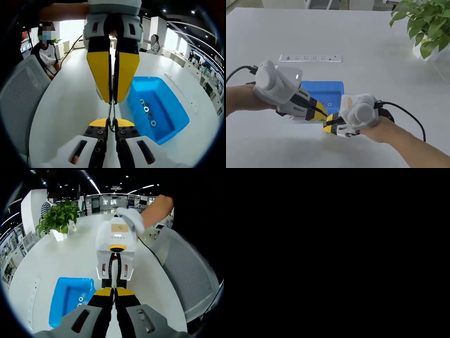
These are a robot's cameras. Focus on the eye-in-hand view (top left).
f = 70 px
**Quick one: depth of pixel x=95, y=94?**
20 cm

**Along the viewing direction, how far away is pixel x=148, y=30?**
294 cm

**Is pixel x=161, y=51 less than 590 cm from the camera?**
Yes

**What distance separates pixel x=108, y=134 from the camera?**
12 cm

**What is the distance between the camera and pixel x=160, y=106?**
17 cm

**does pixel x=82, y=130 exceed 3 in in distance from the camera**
Yes

